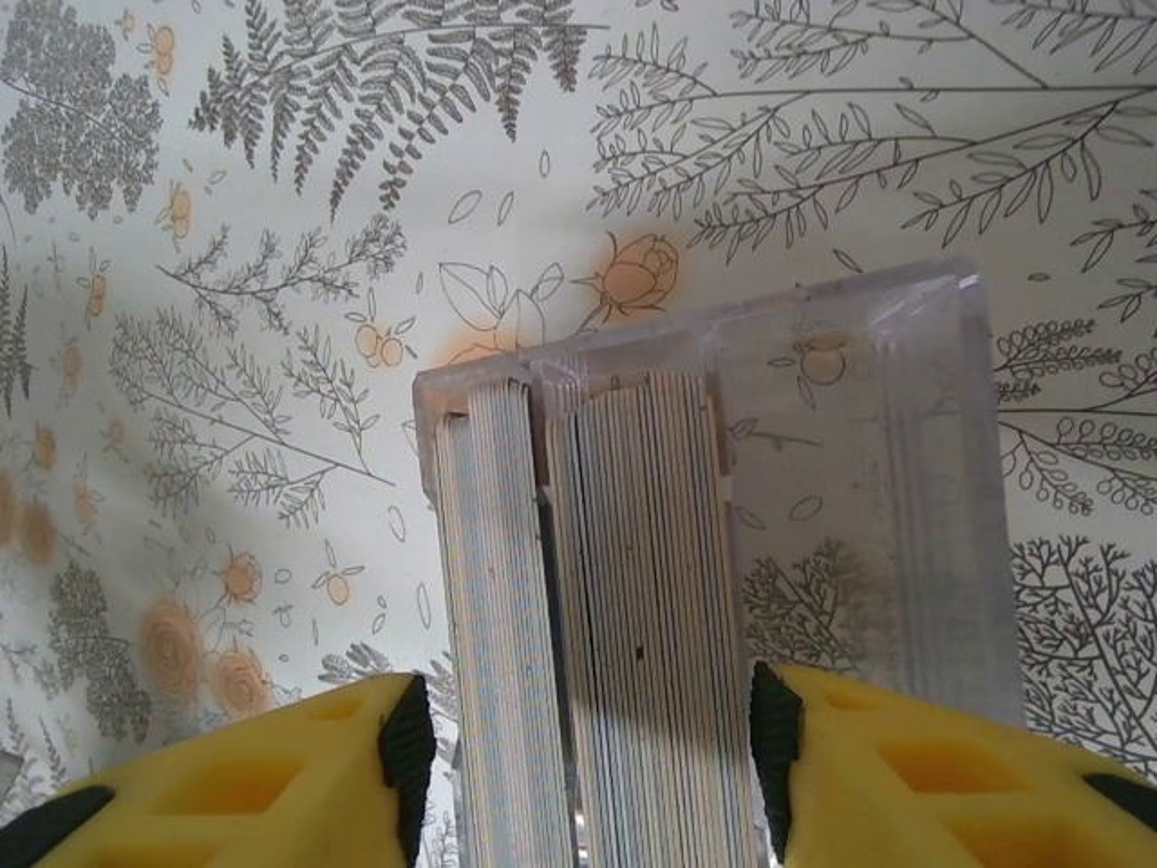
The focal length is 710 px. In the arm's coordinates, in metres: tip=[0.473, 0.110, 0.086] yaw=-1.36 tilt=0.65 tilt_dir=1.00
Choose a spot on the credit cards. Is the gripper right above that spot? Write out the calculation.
Credit cards: pixel (633, 597)
Going straight down, the gripper lands at: (628, 676)
Error right in the picture ≈ 0.001 m
Error up in the picture ≈ 0.011 m
Picture right, in the arm's axes = (cos(yaw), sin(yaw)) = (cos(-1.36), sin(-1.36)) = (0.209, -0.978)
Picture up, in the arm's axes = (-sin(yaw), cos(yaw)) = (0.978, 0.209)
Move = error right * picture right + error up * picture up = 0.001 * (0.209, -0.978) + 0.011 * (0.978, 0.209) = (0.011, 0.001) m
New position = tip + move = (0.473, 0.110) + (0.011, 0.001) = (0.484, 0.111) m
Length of the move = sqrt(0.011^2 + 0.001^2) = 0.011 m
Lined up (within 0.02 m)? 0.011 < 0.02, so yes
